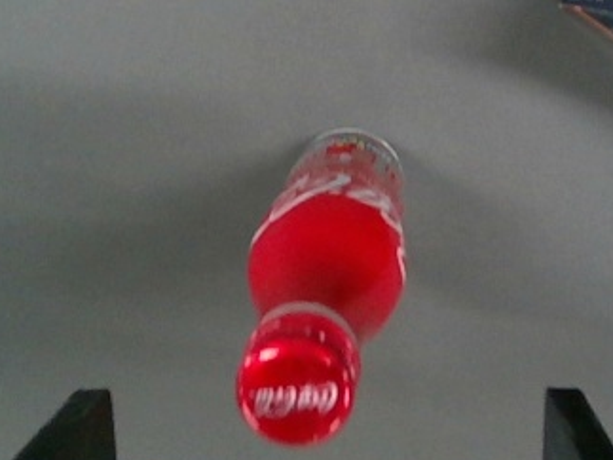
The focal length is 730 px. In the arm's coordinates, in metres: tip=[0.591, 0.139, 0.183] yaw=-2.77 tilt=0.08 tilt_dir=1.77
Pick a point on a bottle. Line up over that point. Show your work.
Bottle: pixel (327, 253)
Spot straight below the gripper: (327, 366)
Gap right in the picture ≈ -0.003 m
Gap up in the picture ≈ 0.010 m
Picture right, in the arm's axes = (cos(yaw), sin(yaw)) = (cos(-2.77), sin(-2.77)) = (-0.932, -0.363)
Picture up, in the arm's axes = (-sin(yaw), cos(yaw)) = (0.363, -0.932)
Move = gap right * picture right + gap up * picture up = -0.003 * (-0.932, -0.363) + 0.010 * (0.363, -0.932) = (0.006, -0.008) m
Goal = tip + move = (0.591, 0.139) + (0.006, -0.008) = (0.597, 0.131) m
Length of the move = sqrt(0.006^2 + (-0.008)^2) = 0.010 m
Lined up before the move (within 0.02 m)? 0.010 < 0.02, so yes
